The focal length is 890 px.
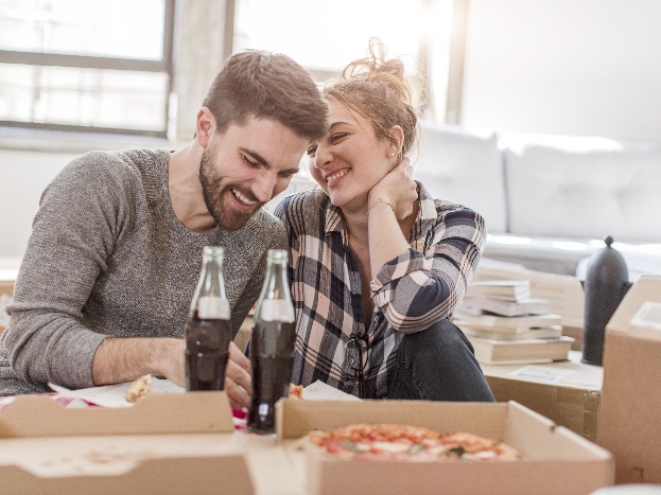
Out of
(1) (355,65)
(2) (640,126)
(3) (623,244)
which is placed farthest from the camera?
(2) (640,126)

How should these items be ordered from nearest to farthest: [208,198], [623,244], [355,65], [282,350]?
[282,350], [208,198], [355,65], [623,244]

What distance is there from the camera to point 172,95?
15.2 ft

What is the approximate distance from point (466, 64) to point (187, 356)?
4132 millimetres

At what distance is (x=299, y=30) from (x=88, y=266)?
3674mm

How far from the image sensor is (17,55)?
4.51 m

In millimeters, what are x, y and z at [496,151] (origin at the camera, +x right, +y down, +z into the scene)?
(817, -476, 4394)

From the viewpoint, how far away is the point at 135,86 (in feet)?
15.3

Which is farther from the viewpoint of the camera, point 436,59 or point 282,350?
point 436,59

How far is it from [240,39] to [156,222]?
341cm

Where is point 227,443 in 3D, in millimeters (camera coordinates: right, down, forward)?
(-116, 221, 1002)

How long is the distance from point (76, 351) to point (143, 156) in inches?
17.2

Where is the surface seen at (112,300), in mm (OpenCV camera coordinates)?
(-372, 91, 1519)

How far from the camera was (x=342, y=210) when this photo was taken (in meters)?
1.81

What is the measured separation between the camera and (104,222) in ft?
4.83

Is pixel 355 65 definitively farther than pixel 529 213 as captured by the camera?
No

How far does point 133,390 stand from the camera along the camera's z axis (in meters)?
1.16

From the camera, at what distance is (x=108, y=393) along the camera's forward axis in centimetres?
123

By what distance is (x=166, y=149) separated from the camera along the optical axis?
1679 millimetres

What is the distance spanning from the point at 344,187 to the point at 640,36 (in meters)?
3.64

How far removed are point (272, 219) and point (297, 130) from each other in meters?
0.26

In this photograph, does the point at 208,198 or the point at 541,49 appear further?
the point at 541,49

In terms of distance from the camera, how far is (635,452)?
3.56 ft
